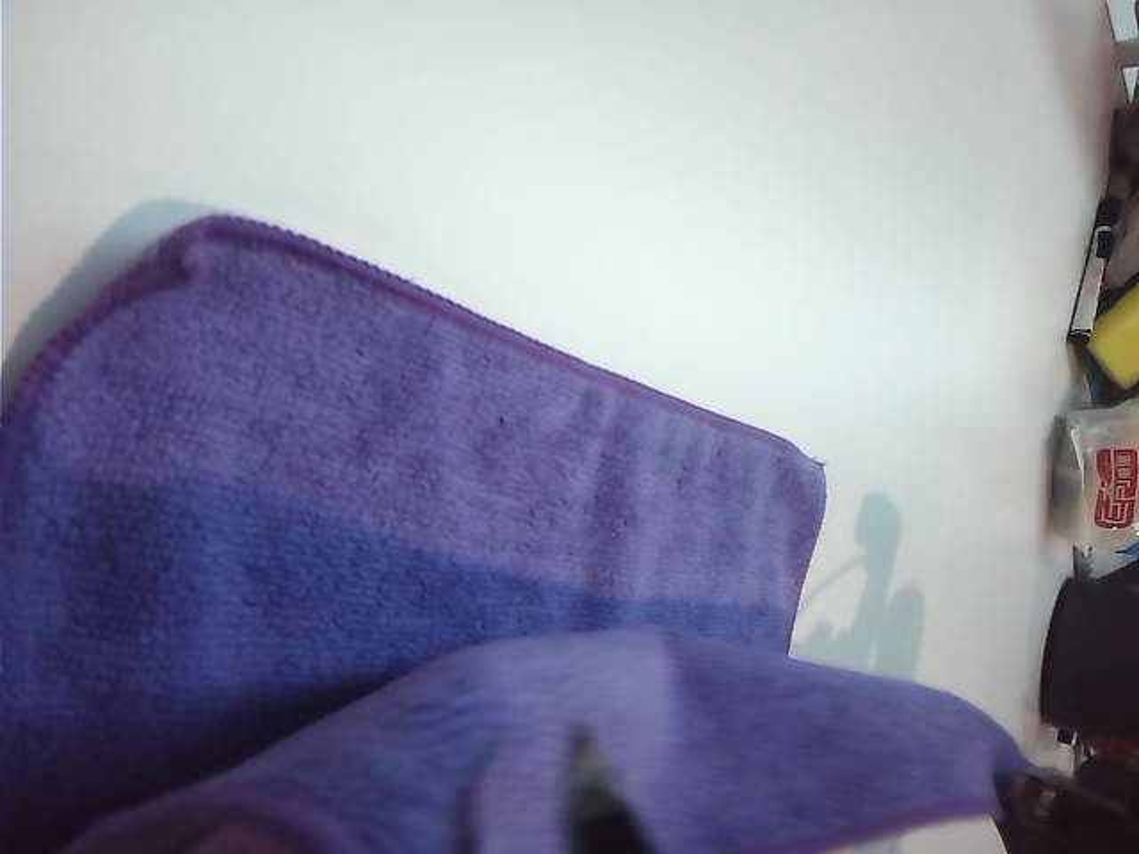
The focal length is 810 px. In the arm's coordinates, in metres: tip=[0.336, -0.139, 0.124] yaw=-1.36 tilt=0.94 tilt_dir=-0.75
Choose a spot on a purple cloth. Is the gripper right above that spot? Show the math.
Purple cloth: at (294, 481)
Going straight down, the gripper lands at: (200, 618)
Error right in the picture ≈ 0.017 m
Error up in the picture ≈ 0.025 m
Picture right, in the arm's axes = (cos(yaw), sin(yaw)) = (cos(-1.36), sin(-1.36)) = (0.209, -0.978)
Picture up, in the arm's axes = (-sin(yaw), cos(yaw)) = (0.978, 0.209)
Move = error right × picture right + error up × picture up = 0.017 × (0.209, -0.978) + 0.025 × (0.978, 0.209) = (0.028, -0.011) m
New position = tip + move = (0.336, -0.139) + (0.028, -0.011) = (0.364, -0.150) m
Length of the move = √(0.028² + (-0.011)²) = 0.030 m
Lined up (within 0.02 m)? 0.030 ≥ 0.02, so no
